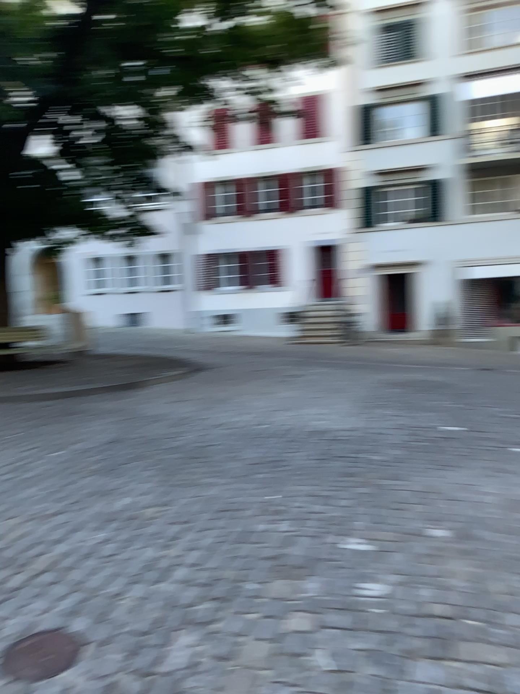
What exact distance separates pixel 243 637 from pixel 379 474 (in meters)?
2.20

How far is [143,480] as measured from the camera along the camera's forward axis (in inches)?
165

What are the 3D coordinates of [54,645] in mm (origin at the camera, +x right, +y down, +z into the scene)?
(-784, 1170, 2197)

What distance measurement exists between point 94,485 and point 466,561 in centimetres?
251

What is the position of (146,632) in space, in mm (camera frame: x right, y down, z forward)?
(-446, 1156, 2271)

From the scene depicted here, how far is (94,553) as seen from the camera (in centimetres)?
298

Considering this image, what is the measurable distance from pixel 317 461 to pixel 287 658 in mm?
2522

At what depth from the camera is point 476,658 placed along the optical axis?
208cm

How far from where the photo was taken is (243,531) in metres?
3.22

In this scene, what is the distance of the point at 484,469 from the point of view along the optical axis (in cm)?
434

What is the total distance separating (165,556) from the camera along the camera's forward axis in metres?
2.93

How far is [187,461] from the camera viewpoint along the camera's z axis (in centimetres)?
466

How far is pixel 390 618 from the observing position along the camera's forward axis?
2.33 m

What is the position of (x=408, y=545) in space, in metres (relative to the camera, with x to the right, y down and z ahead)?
(0.79, 1.08, 3.02)

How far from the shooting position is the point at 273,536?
124 inches
